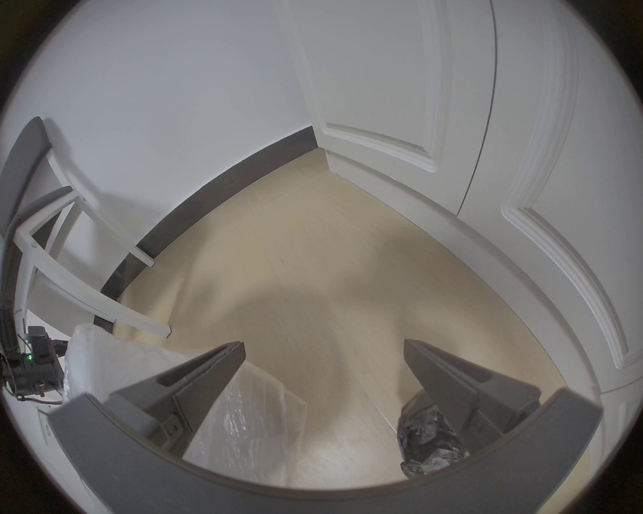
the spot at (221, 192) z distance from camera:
0.558 metres.
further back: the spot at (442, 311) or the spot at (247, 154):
The spot at (247, 154).
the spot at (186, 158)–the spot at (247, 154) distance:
0.209 metres.
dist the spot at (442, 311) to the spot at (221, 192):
0.722 metres.
